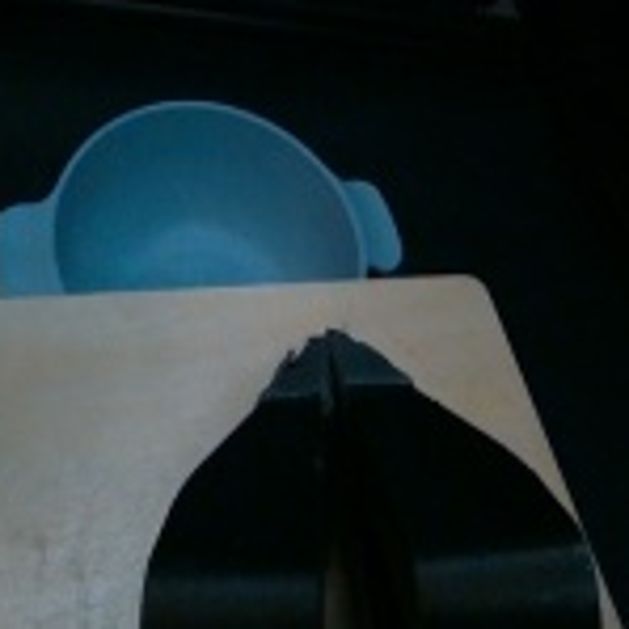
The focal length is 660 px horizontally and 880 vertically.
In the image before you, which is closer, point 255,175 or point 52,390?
point 52,390

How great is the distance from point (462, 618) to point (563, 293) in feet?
1.25

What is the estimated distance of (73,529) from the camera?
0.11 metres

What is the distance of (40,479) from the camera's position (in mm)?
114

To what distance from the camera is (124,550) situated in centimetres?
11.1

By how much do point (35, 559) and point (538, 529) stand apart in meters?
0.08

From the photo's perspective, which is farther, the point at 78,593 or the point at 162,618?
the point at 78,593

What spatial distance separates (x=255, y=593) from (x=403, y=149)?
1.287 feet

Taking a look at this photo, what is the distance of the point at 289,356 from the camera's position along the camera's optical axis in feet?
0.44

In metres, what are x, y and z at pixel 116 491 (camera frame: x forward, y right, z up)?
(0.115, -0.035, -0.023)

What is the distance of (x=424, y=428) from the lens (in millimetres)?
102

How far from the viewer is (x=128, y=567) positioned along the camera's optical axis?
110mm

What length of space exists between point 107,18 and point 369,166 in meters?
0.18

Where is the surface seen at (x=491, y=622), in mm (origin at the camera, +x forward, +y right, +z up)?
(72, 19, -25)

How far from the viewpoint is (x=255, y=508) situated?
83 millimetres

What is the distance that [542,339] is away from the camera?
0.40m

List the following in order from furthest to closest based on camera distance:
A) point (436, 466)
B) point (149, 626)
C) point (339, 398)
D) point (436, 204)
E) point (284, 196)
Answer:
1. point (436, 204)
2. point (284, 196)
3. point (339, 398)
4. point (436, 466)
5. point (149, 626)

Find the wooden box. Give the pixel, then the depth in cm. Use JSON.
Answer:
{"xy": [52, 521], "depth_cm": 11.1}
